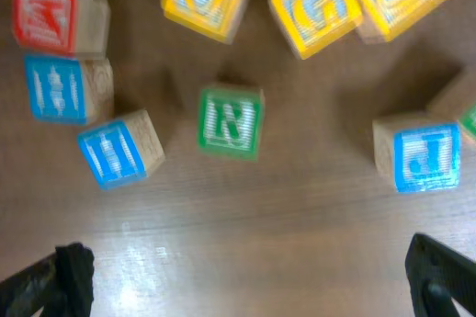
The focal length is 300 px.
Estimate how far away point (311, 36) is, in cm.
13.2
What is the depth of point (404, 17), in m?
0.126
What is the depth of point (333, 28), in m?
0.129
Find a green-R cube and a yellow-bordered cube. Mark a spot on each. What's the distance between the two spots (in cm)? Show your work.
Green-R cube: pixel (232, 104), depth ≈ 14.5 cm
Yellow-bordered cube: pixel (316, 10), depth ≈ 12.8 cm
Gap in the image plane ≈ 5.3 cm
Depth gap = 14.5 − 12.8 = 1.7 cm
Distance = √(gap in the image plane² + depth gap²) = √(5.3² + 1.7²) = 5.6 cm
